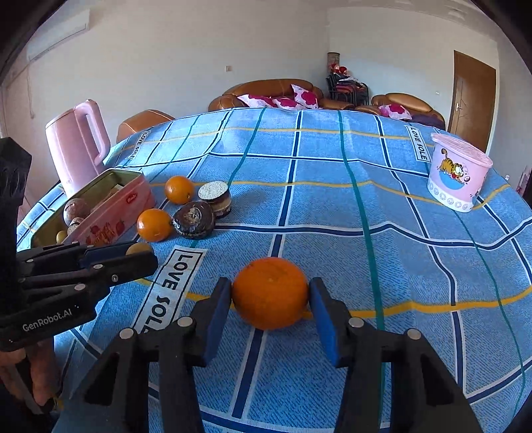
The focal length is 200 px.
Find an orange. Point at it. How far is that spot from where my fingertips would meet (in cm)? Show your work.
Where the fingertips would meet: at (270, 285), depth ≈ 12.9 cm
Orange: at (269, 300), depth ≈ 10.2 cm
Ahead = object depth − fingertip depth = 10.2 − 12.9 = -2.7 cm
Right of the fingertips ≈ 0.0 cm
Down from the fingertips ≈ 0.0 cm
Distance = √(ahead² + right² + down²) = √((-2.7)² + 0.0² + 0.0²) = 2.7 cm
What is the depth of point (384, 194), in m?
0.21
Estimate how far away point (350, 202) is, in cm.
20.3
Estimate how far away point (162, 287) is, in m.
0.14
